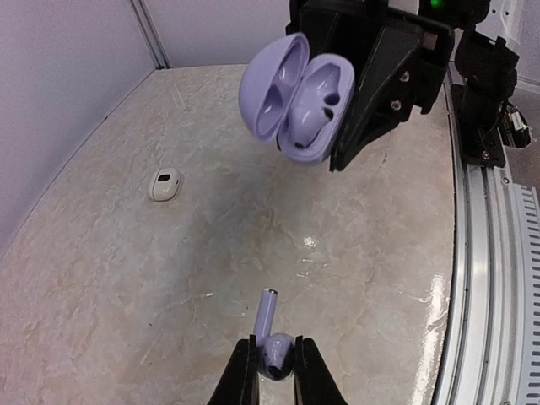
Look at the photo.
- Find: distance between gripper tips and the lid located at <271, 79>. (Unit: millimetres) Just the number.
= 95
- How much lateral travel brings the tool tip in line with the lilac charging case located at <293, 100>? (Unit: millimetres) Just the number. Positive means left.
= -8
- Still short of the lilac charging case after the jaws advance 39 millimeters straight ahead?
= Yes.
- how much up/down does the arm need to go, in the gripper frame, to face the lilac charging case straight on
(Unit: millimetres) Just the number. Count up as positive.
= 74
